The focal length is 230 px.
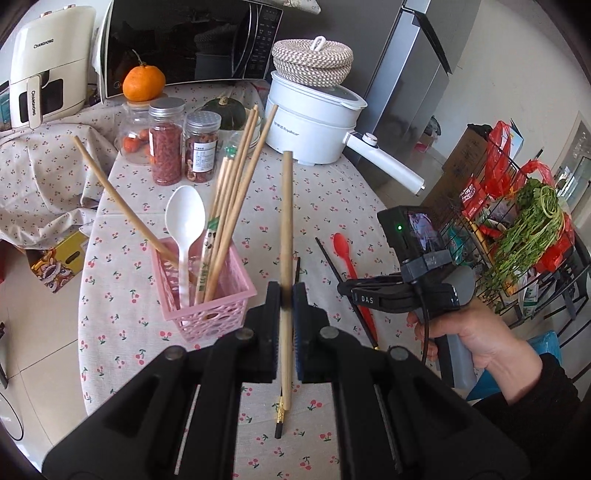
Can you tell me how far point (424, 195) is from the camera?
4.343 feet

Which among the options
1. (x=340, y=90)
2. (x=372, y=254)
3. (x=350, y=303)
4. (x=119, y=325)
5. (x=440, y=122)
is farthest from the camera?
(x=440, y=122)

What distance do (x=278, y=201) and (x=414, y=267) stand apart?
0.280m

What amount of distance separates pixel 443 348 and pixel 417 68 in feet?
2.477

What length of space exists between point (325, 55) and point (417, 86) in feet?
1.647

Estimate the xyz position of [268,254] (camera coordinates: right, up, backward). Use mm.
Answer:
(-25, -33, -328)

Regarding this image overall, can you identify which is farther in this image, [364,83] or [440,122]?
[440,122]

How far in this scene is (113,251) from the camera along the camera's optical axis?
0.249m

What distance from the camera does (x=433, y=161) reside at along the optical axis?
2.096 m

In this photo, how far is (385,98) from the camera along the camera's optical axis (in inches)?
20.09

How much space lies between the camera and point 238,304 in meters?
0.190

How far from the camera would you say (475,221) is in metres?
0.367

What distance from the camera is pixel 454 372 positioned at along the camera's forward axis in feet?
0.498

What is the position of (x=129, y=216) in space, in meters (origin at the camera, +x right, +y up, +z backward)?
(-0.124, 0.012, -0.150)

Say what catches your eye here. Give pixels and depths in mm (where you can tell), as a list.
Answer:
- white electric pot [314,122]: 423 mm
- white spoon [185,218]: 179 mm
- pink basket [229,299]: 165 mm
- wire rack [482,251]
- wooden chopstick [285,222]

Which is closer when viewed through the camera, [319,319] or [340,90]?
[319,319]

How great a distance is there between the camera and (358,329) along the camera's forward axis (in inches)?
10.96

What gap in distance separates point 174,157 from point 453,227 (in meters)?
0.613
